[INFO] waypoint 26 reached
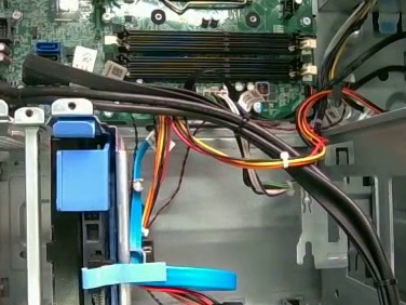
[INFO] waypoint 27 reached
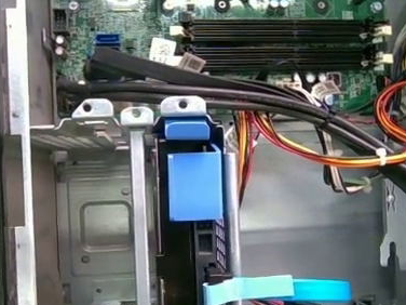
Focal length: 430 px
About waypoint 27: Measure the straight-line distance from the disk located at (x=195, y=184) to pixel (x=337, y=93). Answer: 7.4 inches.
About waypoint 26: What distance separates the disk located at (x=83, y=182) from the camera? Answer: 7.2 inches.
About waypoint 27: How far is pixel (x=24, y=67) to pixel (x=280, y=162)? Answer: 8.8 inches.
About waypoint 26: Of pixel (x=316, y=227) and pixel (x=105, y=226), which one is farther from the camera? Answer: Pixel (x=316, y=227).
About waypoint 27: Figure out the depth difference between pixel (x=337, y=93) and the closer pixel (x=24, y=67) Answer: 6.4 inches.
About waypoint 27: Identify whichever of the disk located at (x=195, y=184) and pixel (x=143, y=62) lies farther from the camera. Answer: Pixel (x=143, y=62).
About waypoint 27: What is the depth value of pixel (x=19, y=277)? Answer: 5.8 inches.
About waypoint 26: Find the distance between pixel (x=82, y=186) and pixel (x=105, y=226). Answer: 0.8 inches.
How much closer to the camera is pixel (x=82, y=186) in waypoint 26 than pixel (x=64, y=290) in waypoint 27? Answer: 4.7 inches.
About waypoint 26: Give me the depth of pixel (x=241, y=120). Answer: 10.8 inches.
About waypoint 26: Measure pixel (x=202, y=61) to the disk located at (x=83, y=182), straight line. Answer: 7.0 inches.
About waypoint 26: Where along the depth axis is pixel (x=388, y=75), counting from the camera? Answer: 14.5 inches.
